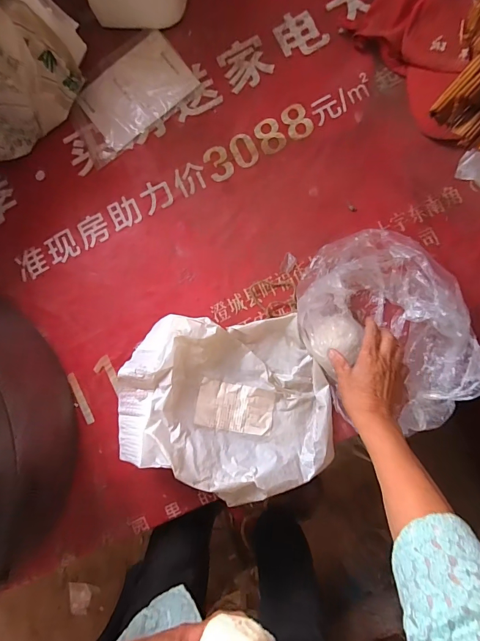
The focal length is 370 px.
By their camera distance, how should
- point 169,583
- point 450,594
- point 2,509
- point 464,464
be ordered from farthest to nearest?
point 464,464 → point 169,583 → point 2,509 → point 450,594

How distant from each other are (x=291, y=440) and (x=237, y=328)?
19.9 cm

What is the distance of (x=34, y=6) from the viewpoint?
20.25 inches

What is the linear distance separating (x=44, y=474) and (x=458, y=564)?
543mm

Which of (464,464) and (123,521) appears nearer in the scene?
(123,521)

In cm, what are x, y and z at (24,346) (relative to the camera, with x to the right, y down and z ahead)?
(-34.6, 4.1, 59.4)

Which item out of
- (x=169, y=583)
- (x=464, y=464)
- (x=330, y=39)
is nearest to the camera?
(x=169, y=583)

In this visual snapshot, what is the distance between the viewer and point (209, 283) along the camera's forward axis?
627mm

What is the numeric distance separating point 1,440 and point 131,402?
16.9cm

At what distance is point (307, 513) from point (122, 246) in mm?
814

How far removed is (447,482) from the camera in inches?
41.50

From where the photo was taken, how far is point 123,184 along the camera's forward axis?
641mm

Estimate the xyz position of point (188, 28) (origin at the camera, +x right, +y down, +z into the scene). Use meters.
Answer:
(-0.090, -0.507, 0.634)

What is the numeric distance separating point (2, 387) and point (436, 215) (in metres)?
0.702

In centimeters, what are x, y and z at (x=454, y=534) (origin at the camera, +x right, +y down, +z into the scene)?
(19.3, 19.3, 32.9)

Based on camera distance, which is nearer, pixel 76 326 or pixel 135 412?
pixel 135 412

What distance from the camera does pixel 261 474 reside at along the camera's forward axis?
54.0 centimetres

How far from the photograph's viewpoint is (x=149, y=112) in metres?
0.640

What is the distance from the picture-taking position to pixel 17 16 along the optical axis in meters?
0.502

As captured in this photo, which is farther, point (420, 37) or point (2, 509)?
point (420, 37)

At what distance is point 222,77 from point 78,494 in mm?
765

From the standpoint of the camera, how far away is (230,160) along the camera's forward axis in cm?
62.9

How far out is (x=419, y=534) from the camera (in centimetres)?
33.9
